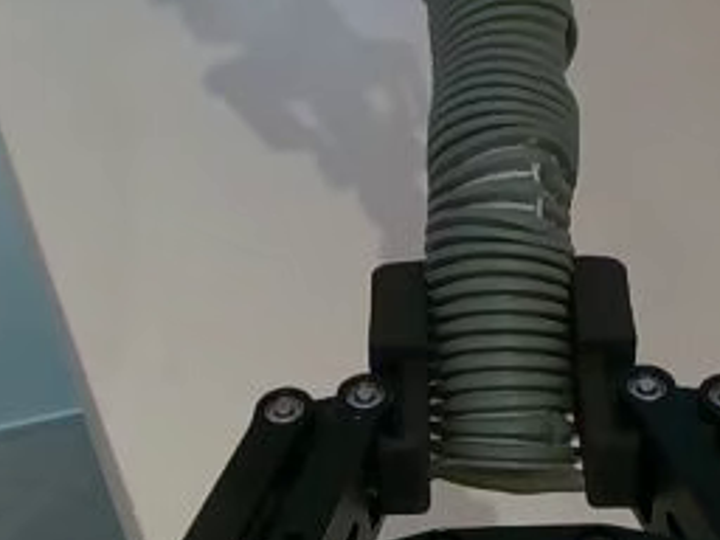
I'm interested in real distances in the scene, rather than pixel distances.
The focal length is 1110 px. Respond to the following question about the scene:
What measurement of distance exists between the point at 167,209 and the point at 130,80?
88mm

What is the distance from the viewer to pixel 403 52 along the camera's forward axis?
519 mm

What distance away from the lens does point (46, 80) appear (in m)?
0.459

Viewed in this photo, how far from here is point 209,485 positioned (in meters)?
0.312

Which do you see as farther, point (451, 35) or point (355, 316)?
point (355, 316)

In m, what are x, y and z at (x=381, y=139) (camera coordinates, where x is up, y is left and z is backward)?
(0.055, -0.009, -0.458)

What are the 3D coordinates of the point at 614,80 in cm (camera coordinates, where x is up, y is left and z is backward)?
(9.6, -12.9, -54.5)

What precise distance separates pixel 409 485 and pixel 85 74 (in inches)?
13.43

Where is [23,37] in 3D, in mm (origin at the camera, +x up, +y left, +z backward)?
(101, 144, -481)

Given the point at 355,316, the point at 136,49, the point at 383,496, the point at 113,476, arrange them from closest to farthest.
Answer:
the point at 383,496 < the point at 113,476 < the point at 355,316 < the point at 136,49

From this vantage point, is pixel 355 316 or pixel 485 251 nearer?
pixel 485 251

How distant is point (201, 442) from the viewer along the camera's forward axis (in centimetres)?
32.4

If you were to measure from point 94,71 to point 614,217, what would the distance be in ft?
0.740

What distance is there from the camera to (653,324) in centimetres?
40.3

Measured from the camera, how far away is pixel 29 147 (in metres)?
0.422

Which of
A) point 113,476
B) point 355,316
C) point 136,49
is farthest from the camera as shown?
point 136,49

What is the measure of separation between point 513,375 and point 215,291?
21.5 cm

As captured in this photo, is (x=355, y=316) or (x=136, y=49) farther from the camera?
(x=136, y=49)

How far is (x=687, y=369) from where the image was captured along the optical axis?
1.265ft

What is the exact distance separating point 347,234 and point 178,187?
0.065m

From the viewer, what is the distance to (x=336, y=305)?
377mm

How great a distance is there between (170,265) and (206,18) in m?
0.177

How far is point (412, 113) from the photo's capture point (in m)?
0.478
